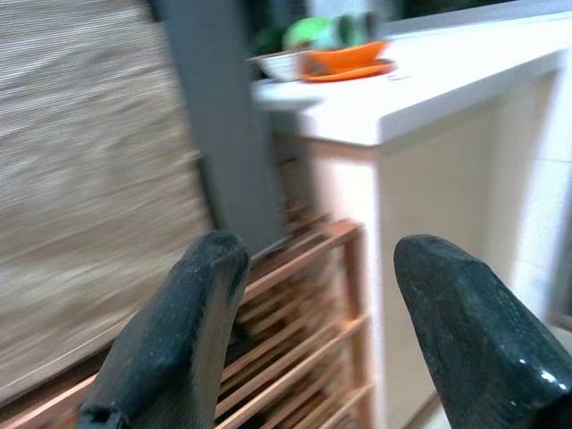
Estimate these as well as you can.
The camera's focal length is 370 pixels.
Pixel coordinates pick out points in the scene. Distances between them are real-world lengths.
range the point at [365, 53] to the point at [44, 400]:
822 millimeters
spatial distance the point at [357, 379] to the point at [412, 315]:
696 millimeters
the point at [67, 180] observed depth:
307 millimeters
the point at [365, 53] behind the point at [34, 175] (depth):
524 millimeters
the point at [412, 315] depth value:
94 millimeters
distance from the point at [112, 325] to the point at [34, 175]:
158 millimeters
